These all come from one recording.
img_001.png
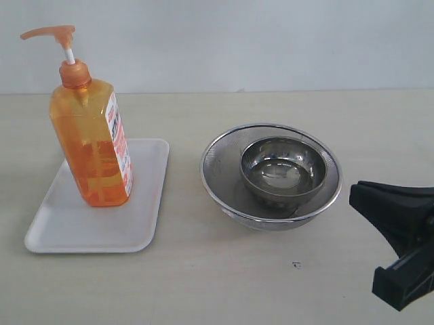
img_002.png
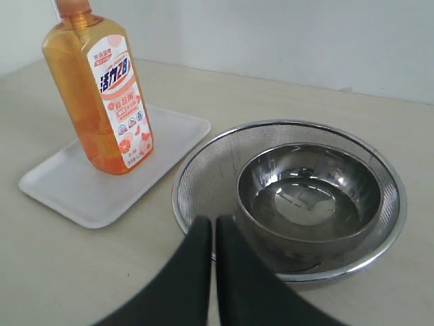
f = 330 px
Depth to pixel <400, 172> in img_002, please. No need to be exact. 423 mm
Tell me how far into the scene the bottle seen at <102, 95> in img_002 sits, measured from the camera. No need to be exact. 404 mm
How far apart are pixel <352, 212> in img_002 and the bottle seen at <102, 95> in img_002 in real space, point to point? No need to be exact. 308 mm
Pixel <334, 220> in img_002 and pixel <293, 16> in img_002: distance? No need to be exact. 390 mm
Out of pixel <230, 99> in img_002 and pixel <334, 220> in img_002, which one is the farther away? pixel <230, 99> in img_002
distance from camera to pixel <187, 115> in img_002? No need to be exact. 593 mm
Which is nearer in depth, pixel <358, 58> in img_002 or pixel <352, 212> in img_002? pixel <352, 212> in img_002
